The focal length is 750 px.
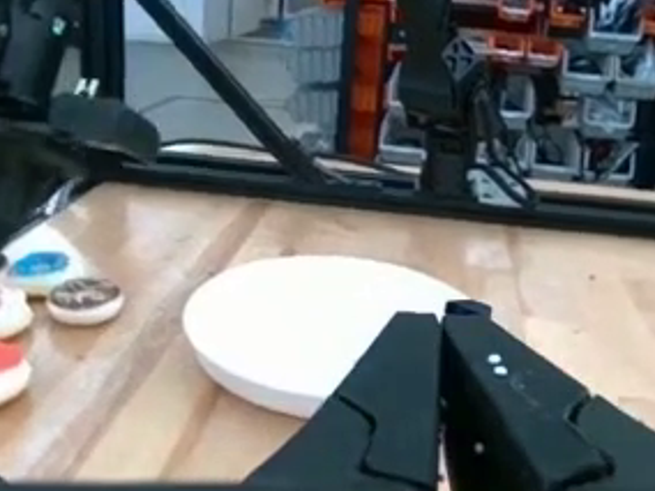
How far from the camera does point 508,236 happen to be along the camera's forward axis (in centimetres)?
70.4

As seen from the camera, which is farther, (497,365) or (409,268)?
(409,268)

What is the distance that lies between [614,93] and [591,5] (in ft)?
0.870

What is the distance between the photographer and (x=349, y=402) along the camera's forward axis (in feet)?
0.240

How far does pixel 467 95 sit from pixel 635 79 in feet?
5.264

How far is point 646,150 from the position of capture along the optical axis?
2.180 m

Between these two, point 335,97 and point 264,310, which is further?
point 335,97

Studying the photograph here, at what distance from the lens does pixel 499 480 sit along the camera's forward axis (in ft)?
0.241

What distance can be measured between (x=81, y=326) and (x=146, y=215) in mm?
213

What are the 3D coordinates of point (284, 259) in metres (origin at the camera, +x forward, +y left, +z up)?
(0.568, 0.031, -0.010)

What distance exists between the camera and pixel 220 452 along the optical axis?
0.385m

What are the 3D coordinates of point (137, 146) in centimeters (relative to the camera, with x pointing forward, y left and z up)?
(37.7, 9.5, 5.0)

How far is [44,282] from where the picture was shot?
21.71 inches

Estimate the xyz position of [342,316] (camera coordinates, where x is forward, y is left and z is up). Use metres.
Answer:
(0.524, -0.011, -0.049)

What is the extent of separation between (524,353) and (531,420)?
0.056 feet

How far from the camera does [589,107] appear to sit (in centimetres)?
209.9

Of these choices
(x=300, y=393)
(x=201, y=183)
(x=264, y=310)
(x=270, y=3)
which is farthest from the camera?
(x=270, y=3)

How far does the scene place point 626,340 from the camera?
20.60 inches

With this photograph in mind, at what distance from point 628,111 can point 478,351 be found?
2.186m

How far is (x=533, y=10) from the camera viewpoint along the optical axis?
2091mm

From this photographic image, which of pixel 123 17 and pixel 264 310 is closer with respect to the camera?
pixel 264 310

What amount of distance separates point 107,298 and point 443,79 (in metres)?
0.368

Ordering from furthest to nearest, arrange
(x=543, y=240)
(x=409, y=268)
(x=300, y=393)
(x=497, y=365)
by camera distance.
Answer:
(x=543, y=240) → (x=409, y=268) → (x=300, y=393) → (x=497, y=365)
